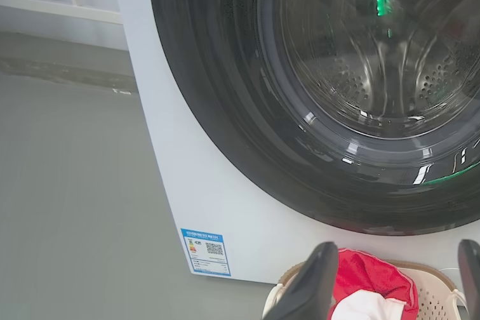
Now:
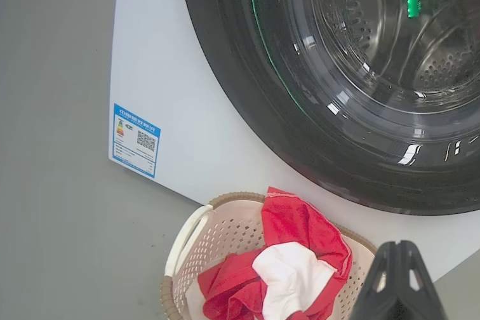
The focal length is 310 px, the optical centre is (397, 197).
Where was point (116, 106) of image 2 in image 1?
[183, 230]
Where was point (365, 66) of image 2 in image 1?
[362, 113]
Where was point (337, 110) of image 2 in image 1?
[351, 161]
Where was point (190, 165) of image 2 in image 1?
[253, 254]
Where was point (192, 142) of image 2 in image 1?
[248, 234]
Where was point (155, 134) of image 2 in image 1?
[219, 241]
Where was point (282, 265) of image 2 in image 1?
[356, 314]
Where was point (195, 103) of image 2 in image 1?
[238, 203]
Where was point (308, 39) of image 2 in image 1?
[308, 116]
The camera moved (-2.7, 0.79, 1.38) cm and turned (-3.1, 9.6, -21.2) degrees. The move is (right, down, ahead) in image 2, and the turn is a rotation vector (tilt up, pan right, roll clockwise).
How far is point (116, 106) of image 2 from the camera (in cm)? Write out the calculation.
In image 1: (183, 230)
Lens distortion: too large to triangulate
Estimated depth ≈ 40.9 cm
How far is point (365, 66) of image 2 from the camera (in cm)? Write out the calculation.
In image 1: (362, 113)
Lens distortion: small
With the camera's turn undone = (362, 113) rotated by (3.1, -9.6, 21.2) degrees = (346, 76)
Disparity in x = 346 − 365 = -19 px
Pixels from centre = 346 − 397 = -51 px
Depth = (focal length × move right − pixels from centre × move ahead) / disparity = (310 × (-2.7) − (-51) × 1.38) / (-19) = (-837 − (-70.38)) / (-19) = -766.62 / (-19) = 40.3 cm
